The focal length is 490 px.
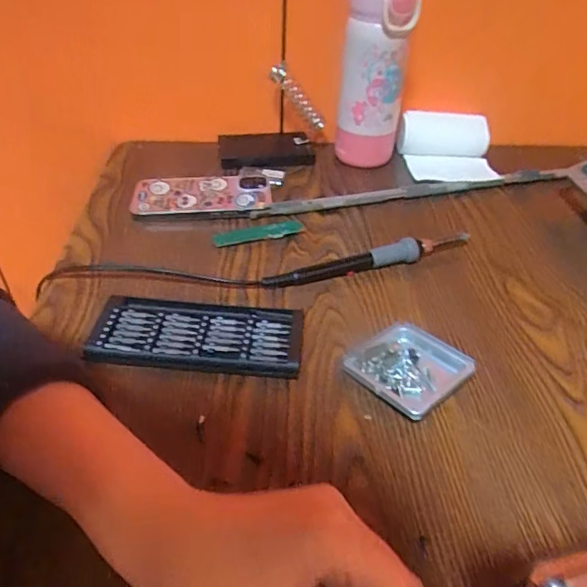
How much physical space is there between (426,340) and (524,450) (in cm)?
9.5

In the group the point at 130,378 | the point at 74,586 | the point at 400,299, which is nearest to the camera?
the point at 74,586

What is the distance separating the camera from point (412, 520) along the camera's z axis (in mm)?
274

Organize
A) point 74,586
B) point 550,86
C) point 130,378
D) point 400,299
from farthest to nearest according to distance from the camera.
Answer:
point 550,86 > point 400,299 > point 130,378 > point 74,586

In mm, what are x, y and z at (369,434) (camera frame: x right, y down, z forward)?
(49, 90, 314)

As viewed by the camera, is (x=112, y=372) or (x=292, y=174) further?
(x=292, y=174)

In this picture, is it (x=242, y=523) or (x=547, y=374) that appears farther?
(x=547, y=374)

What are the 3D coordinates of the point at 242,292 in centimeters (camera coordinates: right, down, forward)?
(-4.3, -0.1, 41.4)

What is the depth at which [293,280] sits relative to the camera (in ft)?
1.370

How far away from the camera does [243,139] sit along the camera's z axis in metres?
0.596

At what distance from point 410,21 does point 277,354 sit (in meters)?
0.319

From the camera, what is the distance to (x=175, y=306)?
388 mm

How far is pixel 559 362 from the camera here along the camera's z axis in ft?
1.185

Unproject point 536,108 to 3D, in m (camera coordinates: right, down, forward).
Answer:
(0.353, -0.268, 0.709)

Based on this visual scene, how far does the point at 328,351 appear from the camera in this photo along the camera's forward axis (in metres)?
0.368

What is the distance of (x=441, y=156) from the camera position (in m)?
0.570

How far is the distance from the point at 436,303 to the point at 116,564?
0.301 meters

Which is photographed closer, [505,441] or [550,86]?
[505,441]

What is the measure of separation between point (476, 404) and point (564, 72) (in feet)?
1.865

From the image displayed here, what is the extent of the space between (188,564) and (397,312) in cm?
27.5

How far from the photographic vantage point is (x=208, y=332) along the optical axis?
0.359 metres

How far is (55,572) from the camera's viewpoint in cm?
24.5

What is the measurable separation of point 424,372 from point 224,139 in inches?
15.45
